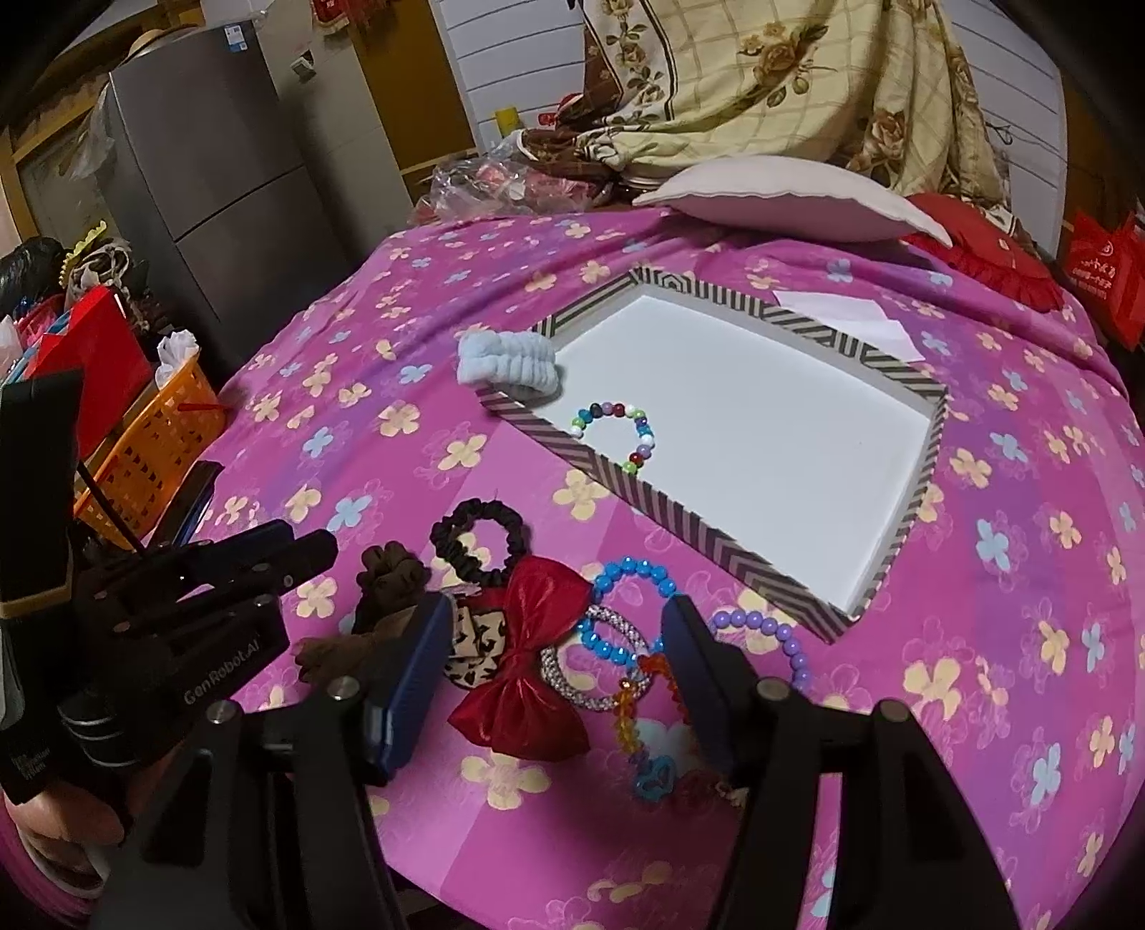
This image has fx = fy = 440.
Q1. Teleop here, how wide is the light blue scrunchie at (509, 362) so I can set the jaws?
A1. 2.0 in

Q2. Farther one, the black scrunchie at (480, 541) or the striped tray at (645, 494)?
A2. the black scrunchie

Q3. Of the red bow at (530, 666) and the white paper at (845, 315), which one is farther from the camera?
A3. the white paper

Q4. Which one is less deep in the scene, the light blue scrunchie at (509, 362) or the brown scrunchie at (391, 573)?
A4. the brown scrunchie

